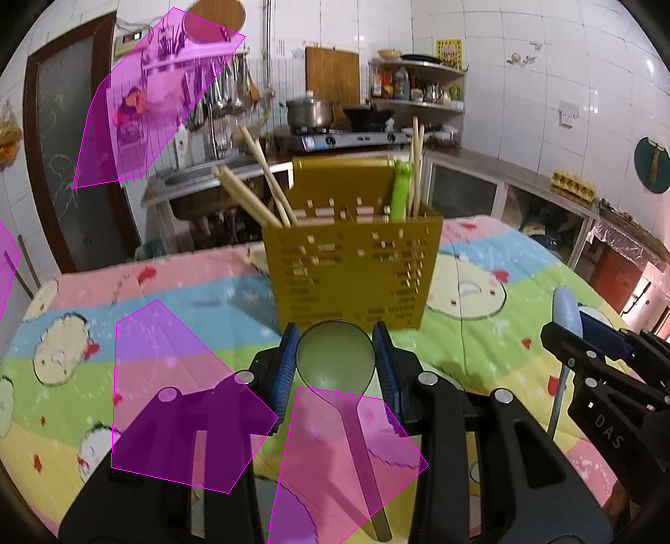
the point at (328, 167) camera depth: 9.6 inches
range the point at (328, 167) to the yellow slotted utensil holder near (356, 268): 4.2 inches
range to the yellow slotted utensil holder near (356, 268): 8.7 inches
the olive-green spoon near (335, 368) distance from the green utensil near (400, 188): 7.9 inches
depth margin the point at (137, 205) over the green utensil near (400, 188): 34.8 inches
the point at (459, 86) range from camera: 57.2 inches
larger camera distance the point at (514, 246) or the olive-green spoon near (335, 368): The point at (514, 246)
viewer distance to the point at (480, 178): 46.9 inches
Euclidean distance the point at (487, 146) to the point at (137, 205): 93.3 inches
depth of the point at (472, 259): 14.4 inches
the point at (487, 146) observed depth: 60.5 inches
